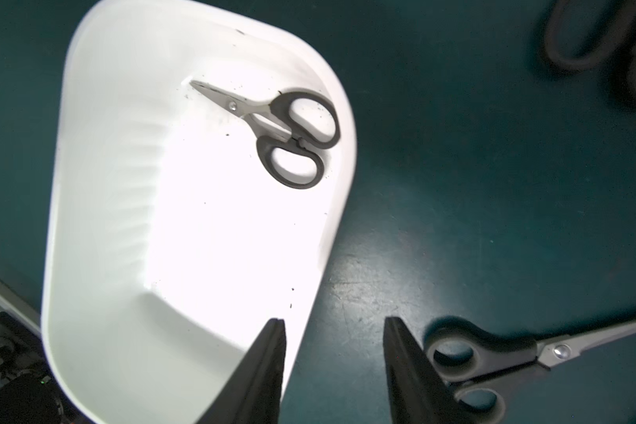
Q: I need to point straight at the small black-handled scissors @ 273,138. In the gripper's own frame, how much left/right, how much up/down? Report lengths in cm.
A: 3.8 centimetres left, 3.6 centimetres up
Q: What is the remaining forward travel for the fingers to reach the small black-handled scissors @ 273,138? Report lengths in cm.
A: 11.5 centimetres
